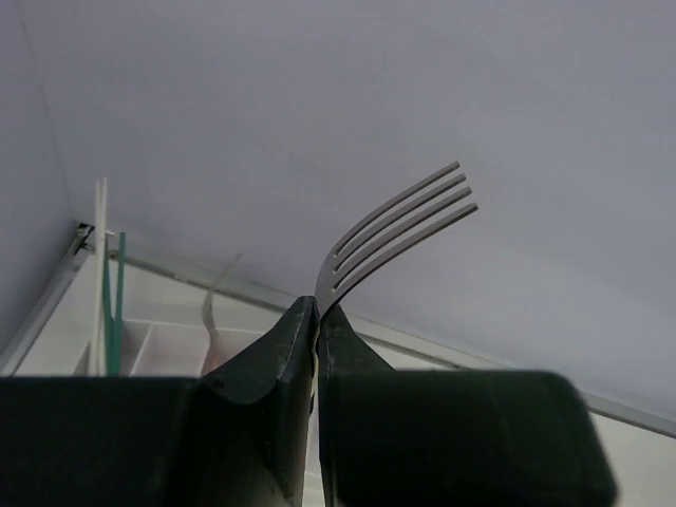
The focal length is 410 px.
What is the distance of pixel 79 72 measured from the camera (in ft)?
1.03

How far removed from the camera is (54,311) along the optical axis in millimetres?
425

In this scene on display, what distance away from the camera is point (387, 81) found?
279 millimetres

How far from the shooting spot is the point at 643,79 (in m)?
0.25

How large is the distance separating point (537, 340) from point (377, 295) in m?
0.22

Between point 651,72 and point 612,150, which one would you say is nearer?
point 651,72

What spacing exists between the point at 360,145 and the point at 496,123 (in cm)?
10.1

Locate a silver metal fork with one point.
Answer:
[401,226]

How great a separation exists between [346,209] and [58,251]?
0.33 metres

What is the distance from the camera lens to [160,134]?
0.35m

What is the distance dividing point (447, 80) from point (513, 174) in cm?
10.0

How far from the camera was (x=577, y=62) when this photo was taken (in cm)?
24.7

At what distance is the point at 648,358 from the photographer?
1.720 ft

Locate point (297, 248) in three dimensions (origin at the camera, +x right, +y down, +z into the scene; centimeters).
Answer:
(-4.0, -1.2, 45.7)

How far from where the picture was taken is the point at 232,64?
288 mm

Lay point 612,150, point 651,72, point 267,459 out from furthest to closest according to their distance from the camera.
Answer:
1. point 612,150
2. point 651,72
3. point 267,459

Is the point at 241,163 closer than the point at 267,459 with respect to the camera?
No

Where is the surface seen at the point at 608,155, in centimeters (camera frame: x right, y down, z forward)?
(19.9, -7.5, 29.6)
